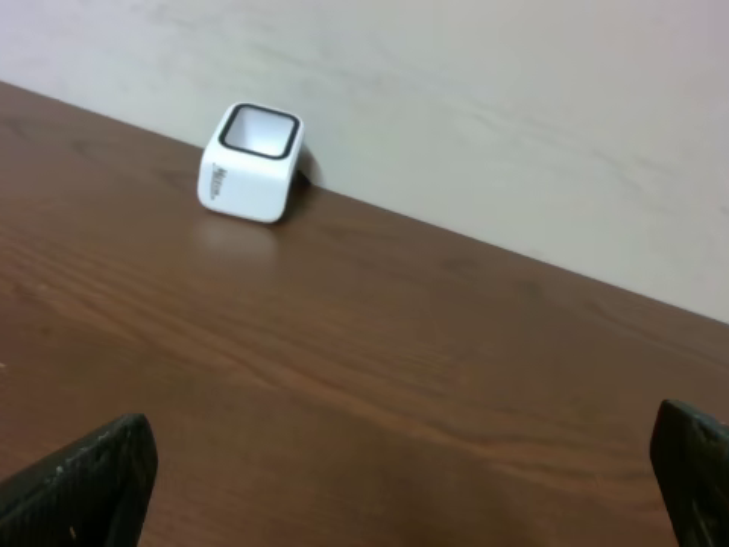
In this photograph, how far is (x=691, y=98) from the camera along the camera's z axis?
0.492 m

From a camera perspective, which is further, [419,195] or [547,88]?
[419,195]

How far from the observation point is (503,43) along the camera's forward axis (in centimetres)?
51.4

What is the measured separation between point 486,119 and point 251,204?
10.94 inches

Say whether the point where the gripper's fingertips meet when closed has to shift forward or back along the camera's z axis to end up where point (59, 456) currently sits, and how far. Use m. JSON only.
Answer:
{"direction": "back", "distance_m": 0.019}

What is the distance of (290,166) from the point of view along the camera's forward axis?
497 millimetres

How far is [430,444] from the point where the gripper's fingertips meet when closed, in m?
0.238

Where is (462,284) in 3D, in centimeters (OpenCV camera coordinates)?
(10.3, 1.2, 50.9)

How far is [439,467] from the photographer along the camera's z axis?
0.303 meters

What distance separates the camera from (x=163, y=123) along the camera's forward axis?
0.652 m

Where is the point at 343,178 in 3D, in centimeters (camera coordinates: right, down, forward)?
(-2.5, -12.0, 62.5)

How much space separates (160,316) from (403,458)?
0.198 meters

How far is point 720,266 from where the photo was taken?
0.560 m

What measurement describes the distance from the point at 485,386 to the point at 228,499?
20.6 cm

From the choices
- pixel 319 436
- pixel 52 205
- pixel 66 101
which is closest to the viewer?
pixel 319 436

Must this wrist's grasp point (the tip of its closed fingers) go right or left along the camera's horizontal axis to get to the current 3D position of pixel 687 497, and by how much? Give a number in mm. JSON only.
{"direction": "right", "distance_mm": 51}

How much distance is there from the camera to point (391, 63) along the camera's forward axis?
0.551 m

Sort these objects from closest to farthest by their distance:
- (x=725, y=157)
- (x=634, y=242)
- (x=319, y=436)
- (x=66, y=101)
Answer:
(x=319, y=436)
(x=725, y=157)
(x=634, y=242)
(x=66, y=101)

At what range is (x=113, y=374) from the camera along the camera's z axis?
0.309m

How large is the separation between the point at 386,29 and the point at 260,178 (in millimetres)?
220

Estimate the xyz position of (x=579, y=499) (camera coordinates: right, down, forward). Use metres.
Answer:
(0.138, 0.145, 0.306)

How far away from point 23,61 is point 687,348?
879 millimetres

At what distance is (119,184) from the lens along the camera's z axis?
514mm

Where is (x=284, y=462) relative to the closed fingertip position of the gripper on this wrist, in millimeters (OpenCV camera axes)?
(-51, 73, 188)

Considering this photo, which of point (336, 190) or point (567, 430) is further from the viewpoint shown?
point (336, 190)

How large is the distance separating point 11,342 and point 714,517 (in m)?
0.360

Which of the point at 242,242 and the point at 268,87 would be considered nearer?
the point at 242,242
